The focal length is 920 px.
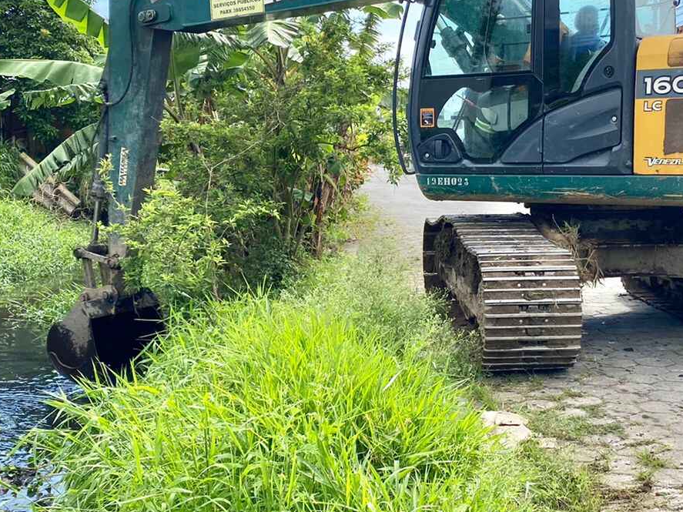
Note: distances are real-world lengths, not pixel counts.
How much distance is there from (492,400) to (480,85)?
231 centimetres

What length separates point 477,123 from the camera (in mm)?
6502

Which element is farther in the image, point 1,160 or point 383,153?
point 1,160

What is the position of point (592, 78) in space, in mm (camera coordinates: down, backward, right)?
(-1196, -6005, 1684)

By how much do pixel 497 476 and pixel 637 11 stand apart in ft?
12.2

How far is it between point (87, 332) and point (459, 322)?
112 inches

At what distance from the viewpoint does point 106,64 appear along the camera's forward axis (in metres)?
8.00

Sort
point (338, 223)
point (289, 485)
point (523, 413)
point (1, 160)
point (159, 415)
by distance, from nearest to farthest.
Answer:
point (289, 485) < point (159, 415) < point (523, 413) < point (338, 223) < point (1, 160)

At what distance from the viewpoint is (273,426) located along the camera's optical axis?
12.1 feet

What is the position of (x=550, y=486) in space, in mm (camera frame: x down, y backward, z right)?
(1005, -3964, 914)

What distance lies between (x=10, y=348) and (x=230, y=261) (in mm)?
2233

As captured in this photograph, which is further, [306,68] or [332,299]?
[306,68]

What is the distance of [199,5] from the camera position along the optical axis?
24.9 feet

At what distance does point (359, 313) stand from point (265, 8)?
2817mm

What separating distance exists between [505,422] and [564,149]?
2.23 m

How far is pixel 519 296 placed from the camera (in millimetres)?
5709

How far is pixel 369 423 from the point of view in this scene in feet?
12.4

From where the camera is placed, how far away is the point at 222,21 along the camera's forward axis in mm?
7587

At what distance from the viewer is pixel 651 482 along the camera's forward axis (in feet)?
13.3

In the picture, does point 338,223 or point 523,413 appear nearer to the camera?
point 523,413

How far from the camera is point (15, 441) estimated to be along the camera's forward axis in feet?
20.4

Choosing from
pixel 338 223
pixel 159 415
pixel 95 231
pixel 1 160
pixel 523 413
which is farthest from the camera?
pixel 1 160

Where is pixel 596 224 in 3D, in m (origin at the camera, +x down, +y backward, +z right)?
(-0.24, -6.92, 1.96)
